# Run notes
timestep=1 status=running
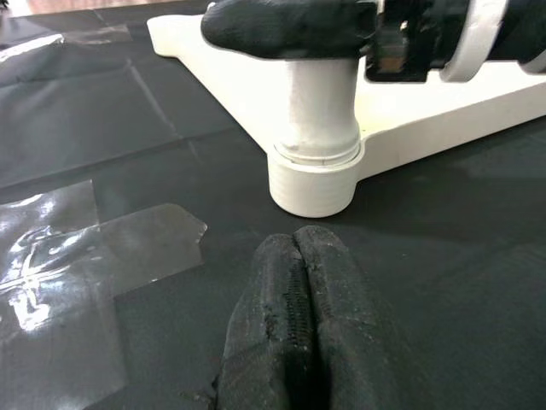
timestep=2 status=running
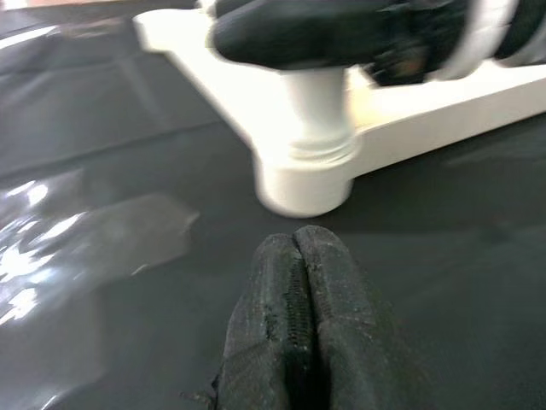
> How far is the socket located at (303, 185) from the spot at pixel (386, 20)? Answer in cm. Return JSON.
{"result_cm": 8.1}
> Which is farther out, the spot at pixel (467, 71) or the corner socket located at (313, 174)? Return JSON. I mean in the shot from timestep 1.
{"result": "corner socket located at (313, 174)"}
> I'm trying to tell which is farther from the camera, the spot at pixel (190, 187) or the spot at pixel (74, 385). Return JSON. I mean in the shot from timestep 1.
{"result": "spot at pixel (190, 187)"}
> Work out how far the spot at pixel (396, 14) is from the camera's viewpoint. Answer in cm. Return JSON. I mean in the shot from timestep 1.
{"result_cm": 12.2}
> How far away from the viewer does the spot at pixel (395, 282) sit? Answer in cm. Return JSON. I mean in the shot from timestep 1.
{"result_cm": 16.8}
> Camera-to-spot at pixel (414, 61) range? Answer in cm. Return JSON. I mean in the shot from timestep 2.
{"result_cm": 12.3}
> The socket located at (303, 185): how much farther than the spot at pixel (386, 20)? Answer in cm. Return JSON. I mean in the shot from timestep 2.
{"result_cm": 6.2}
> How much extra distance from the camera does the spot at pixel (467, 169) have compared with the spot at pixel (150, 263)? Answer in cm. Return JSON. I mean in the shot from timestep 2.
{"result_cm": 6.0}
